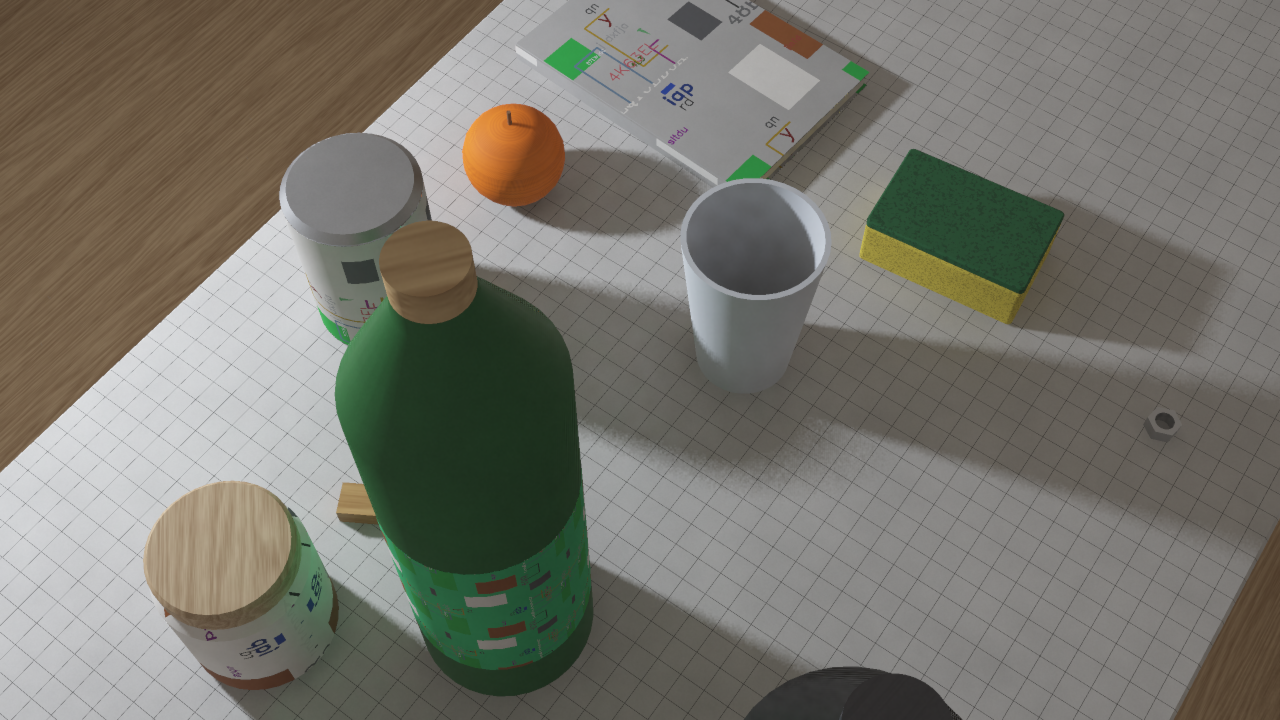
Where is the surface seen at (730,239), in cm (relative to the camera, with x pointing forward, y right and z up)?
(75.1, 4.9, 6.5)

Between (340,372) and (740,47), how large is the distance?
472 mm

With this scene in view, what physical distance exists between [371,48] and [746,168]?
1317mm

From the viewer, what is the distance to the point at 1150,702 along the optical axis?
690 mm

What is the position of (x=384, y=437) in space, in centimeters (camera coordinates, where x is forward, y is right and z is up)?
(48.9, -8.9, -2.7)

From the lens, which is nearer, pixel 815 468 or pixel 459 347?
pixel 459 347

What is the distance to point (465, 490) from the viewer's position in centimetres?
49.6

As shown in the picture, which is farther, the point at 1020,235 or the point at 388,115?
the point at 388,115

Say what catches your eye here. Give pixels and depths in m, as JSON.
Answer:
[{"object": "book", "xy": [697, 79], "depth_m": 0.887}, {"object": "can", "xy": [350, 220], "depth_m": 0.708}]

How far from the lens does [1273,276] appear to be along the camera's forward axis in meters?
0.822

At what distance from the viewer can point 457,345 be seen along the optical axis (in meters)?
0.466

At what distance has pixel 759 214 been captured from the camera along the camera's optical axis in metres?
0.737

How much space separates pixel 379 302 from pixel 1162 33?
0.547 metres

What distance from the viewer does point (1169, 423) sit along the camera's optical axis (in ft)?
2.521

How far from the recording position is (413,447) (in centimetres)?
48.6

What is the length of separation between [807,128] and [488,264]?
215 mm

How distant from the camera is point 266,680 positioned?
67.9cm

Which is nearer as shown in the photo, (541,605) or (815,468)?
(541,605)
